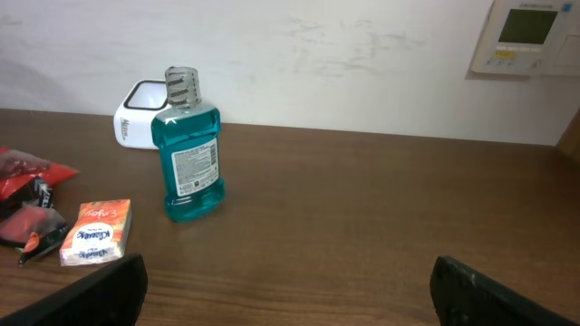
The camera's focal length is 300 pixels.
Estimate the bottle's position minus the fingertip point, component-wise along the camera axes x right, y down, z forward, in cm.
(-10.5, -7.2, 21.0)

